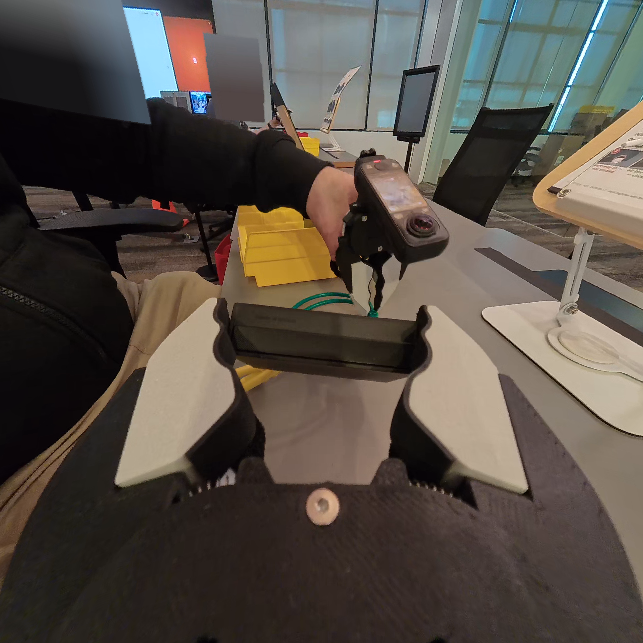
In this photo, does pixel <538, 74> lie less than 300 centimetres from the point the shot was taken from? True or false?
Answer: false
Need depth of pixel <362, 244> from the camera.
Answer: 28.9 centimetres
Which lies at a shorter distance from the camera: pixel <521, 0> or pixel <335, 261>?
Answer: pixel <335, 261>
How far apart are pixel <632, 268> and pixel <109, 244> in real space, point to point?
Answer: 342.1 centimetres
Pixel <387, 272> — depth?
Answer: 32.8 centimetres
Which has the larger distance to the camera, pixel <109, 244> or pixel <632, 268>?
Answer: pixel <632, 268>
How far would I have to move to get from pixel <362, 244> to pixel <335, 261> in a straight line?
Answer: 5.3 centimetres
